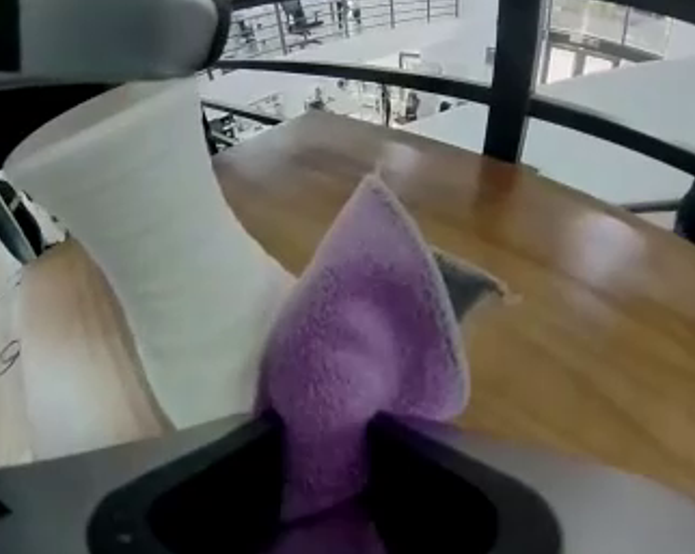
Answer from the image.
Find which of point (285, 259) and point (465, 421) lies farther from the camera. point (285, 259)
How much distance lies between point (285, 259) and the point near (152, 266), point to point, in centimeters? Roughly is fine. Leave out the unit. 23
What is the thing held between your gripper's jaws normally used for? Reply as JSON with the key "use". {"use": "wiping and cleaning surfaces"}
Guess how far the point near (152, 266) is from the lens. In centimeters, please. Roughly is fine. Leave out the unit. 9
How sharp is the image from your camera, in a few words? Slightly blurry and soft.
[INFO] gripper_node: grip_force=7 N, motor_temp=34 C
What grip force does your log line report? The log line reports a grip force of 7 N.
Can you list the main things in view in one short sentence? I can see a purple cloth in my gripper, a long white strip of material, a wooden tabletop, and dark railings with a bright room beyond.
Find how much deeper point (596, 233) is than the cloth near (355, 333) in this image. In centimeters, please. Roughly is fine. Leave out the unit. 19
